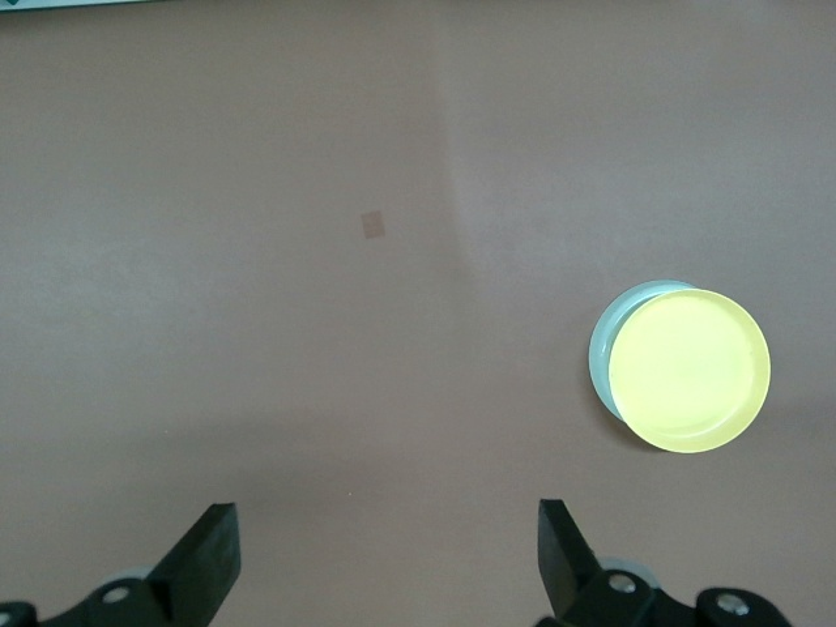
The green plate @ (x=618, y=350) has a width of 6.9 inches.
The yellow plate @ (x=691, y=372) has a depth from the camera of 22.2 inches.
